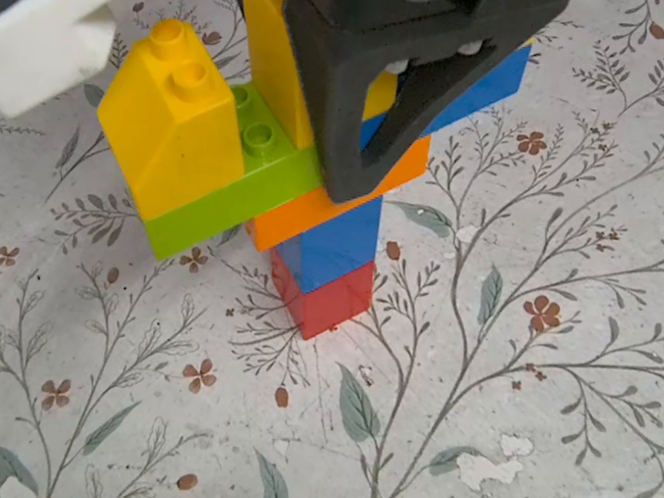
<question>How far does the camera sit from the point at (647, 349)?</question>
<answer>28.2 cm, roughly.</answer>
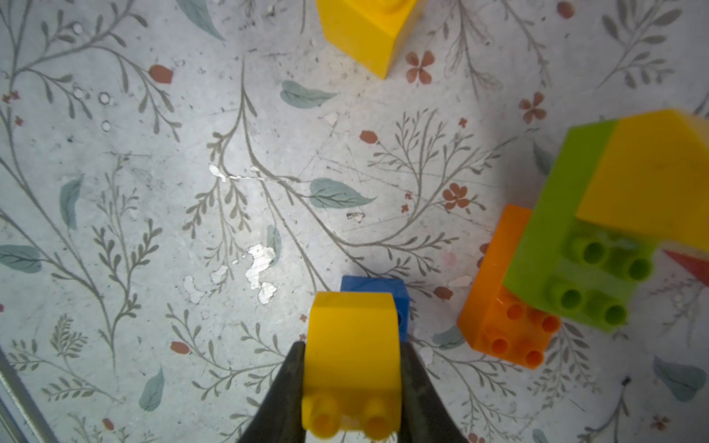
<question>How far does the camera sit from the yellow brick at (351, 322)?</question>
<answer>8.9 cm, roughly.</answer>
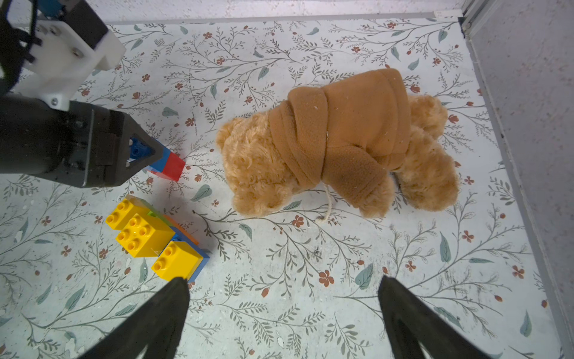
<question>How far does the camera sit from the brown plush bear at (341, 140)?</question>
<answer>20.7 cm, roughly.</answer>
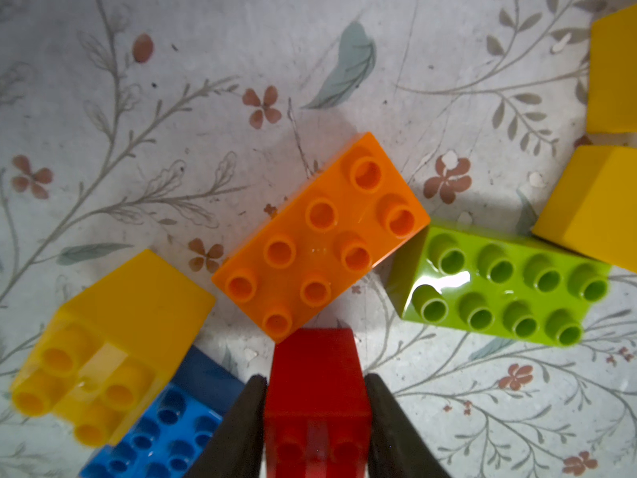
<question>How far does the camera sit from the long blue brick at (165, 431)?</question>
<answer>10.2 cm, roughly.</answer>
